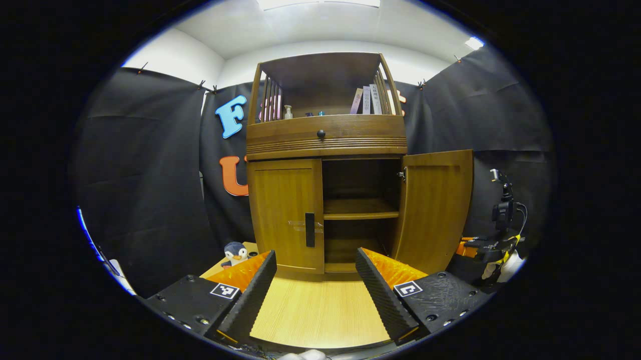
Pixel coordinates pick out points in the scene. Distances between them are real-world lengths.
**Judging from the image, how far is the spot at (394, 252) from the spot at (219, 227)?**
110.4 cm

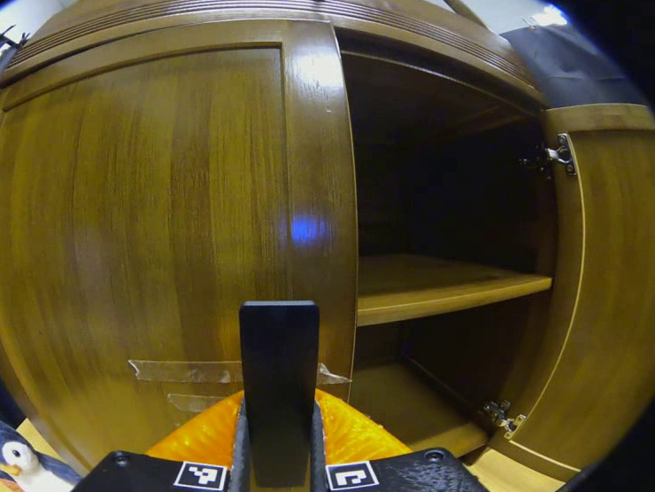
**Judging from the image, how far is the spot at (83, 160) from the spot at (110, 442)?**
22.5 cm

